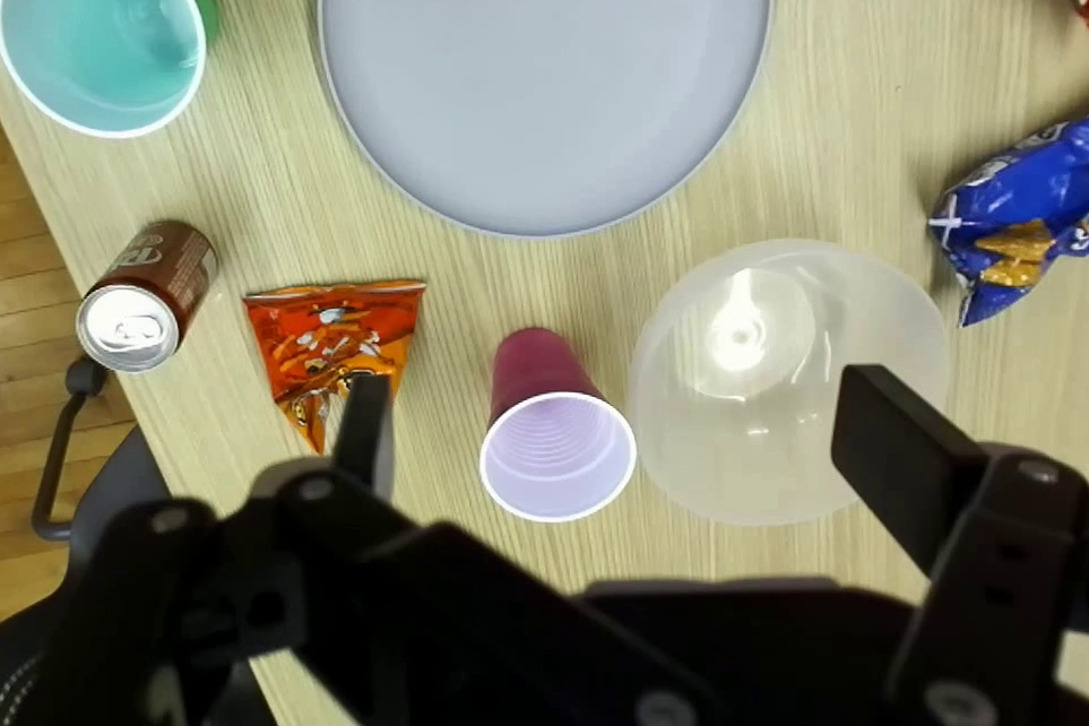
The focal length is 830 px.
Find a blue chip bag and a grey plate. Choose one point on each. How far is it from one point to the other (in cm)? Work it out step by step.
Blue chip bag: pixel (1063, 196), depth ~ 52.1 cm
Grey plate: pixel (543, 60), depth ~ 50.2 cm
Difference across the image ~ 34.0 cm
Depth difference = 52.1 - 50.2 = 1.9 cm
Total distance = sqrt(difference across the image**2 + depth difference**2) = sqrt(34.0**2 + 1.9**2) = 34.1 cm
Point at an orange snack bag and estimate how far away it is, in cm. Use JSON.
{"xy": [339, 335], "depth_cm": 53.6}
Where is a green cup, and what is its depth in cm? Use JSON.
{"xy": [102, 37], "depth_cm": 45.1}
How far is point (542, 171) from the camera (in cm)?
53.1
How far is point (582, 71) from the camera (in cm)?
50.6
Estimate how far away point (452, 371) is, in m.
0.594
